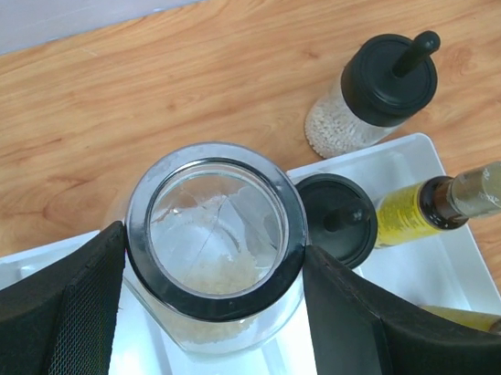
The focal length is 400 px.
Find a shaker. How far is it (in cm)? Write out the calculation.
Location: (385, 87)
Endpoints: (347, 64), (403, 120)
Span in the image = √((403 - 347)² + (120 - 64)²) = 79 px
Actual span ≈ 5.6 cm
Distance = focal length × actual span / span in the image = 400 × 5.6 / 79 = 28.4 cm
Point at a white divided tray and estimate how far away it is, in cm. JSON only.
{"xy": [431, 271], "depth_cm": 35.7}
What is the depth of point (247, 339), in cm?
15.7
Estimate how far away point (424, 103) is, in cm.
27.2
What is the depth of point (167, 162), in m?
0.15
